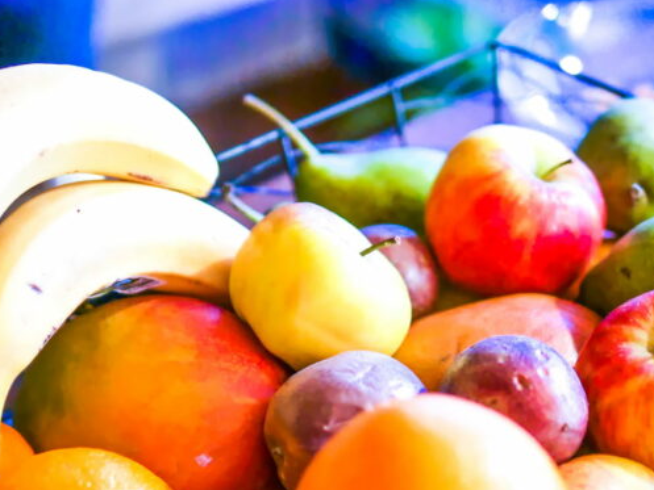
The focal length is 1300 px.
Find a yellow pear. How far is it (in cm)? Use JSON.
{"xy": [317, 287], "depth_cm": 51.4}
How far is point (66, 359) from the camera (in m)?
0.53
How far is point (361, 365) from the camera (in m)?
0.49
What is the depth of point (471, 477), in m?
0.38
